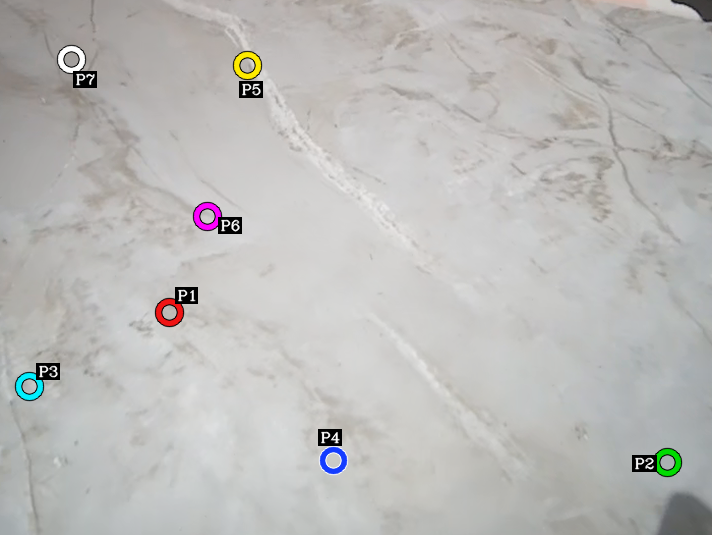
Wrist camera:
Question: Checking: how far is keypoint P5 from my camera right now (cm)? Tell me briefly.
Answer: Roughly 33.8 cm from the viewpoint.

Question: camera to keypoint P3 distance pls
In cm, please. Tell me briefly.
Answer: Around 21.4 cm.

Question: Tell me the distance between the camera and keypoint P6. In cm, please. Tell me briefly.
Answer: Maybe 26.8 cm.

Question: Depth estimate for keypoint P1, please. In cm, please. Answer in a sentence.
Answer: The camera is 23.7 cm from keypoint P1.

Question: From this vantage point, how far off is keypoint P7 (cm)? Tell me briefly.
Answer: Close to 32.5 cm.

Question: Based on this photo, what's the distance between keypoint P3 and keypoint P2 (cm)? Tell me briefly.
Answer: Around 19.6 cm.

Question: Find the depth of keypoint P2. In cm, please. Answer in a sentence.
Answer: Keypoint P2 sits about 22.5 cm away.

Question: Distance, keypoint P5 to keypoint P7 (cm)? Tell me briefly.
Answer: Straight line: 8.8 cm.

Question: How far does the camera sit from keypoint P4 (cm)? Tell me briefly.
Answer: Depth: 21.2 cm.

